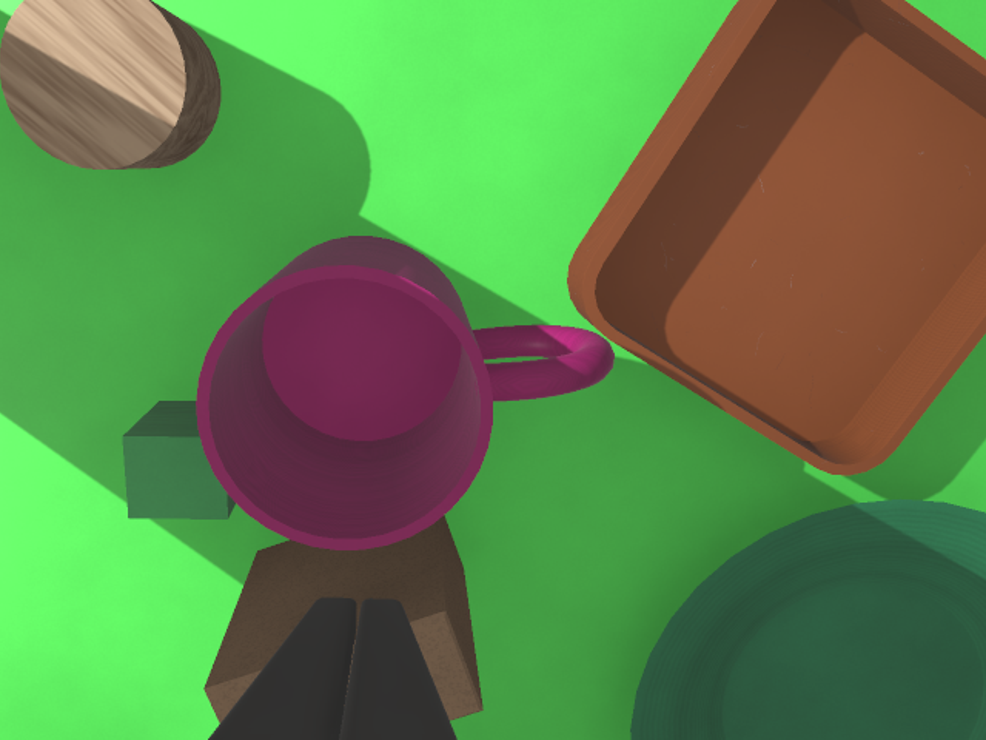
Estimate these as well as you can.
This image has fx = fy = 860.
In the wrist camera image, what side-to-side and up-down translation aligns the tool tip with the cylinder?
1: right by 7.1cm; up by 9.5cm
2: left by 7.1cm; up by 9.5cm
3: right by 7.1cm; down by 9.5cm
4: left by 7.1cm; down by 9.5cm
2
In the wrist camera image, what side-to-side and up-down translation aligns the tool tip with the tray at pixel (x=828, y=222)?
1: left by 13.9cm; down by 5.6cm
2: right by 13.9cm; down by 5.6cm
3: right by 13.9cm; up by 5.6cm
4: left by 13.9cm; up by 5.6cm
3
In the wrist camera image, what side-to-side and up-down translation aligns the tool tip with the plate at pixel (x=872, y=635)?
1: right by 17.1cm; down by 9.0cm
2: left by 17.1cm; down by 9.0cm
3: right by 17.1cm; up by 9.0cm
4: left by 17.1cm; up by 9.0cm
1
Which one are the fingertips closer to: the box at pixel (x=358, y=575) or the mug?
1: the box
2: the mug
1
